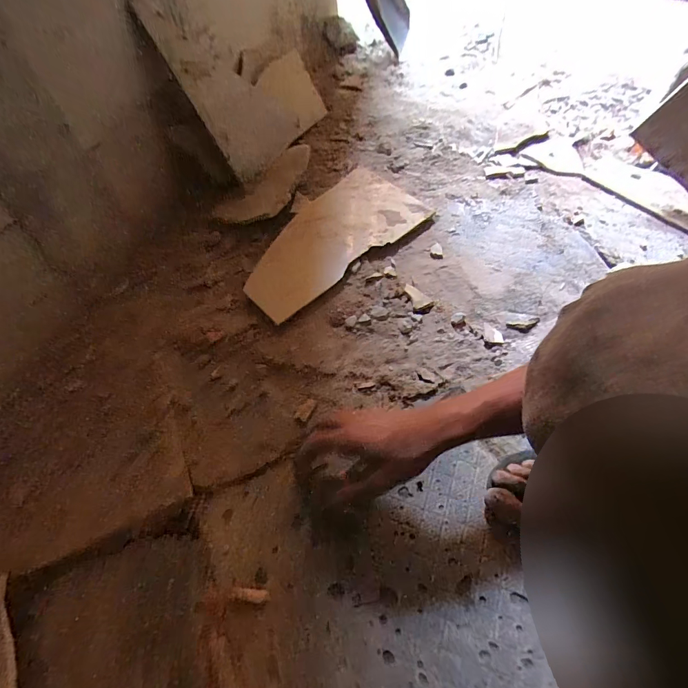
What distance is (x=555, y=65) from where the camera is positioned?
3.484ft

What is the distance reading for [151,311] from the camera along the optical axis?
2.153 ft

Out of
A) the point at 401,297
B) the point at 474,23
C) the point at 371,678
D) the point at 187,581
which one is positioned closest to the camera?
the point at 371,678

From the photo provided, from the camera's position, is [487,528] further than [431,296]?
No

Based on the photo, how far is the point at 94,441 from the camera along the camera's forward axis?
57.4 centimetres

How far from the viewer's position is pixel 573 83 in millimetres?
1005

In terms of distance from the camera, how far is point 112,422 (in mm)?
584

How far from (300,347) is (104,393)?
0.307m

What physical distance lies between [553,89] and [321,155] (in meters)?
0.644

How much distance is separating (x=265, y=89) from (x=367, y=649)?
955 mm

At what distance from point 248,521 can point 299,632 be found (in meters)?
0.136

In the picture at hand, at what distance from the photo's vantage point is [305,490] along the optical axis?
520 millimetres

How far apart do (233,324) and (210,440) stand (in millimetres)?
189

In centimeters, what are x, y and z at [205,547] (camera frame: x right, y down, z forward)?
(-17.6, 25.7, 49.6)

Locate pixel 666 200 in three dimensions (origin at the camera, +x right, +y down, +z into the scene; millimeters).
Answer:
(617, -275, 752)

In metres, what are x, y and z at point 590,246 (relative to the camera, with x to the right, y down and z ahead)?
(0.457, -0.181, 0.728)

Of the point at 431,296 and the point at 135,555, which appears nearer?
the point at 135,555

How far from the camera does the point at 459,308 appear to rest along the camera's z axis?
0.669 meters

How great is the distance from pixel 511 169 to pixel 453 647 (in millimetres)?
852

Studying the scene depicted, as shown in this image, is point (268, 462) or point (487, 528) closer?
point (487, 528)

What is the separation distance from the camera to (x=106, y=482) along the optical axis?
548 millimetres

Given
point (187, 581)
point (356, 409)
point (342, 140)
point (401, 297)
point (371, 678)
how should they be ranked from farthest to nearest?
point (342, 140), point (401, 297), point (356, 409), point (187, 581), point (371, 678)

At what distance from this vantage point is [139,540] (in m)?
0.512
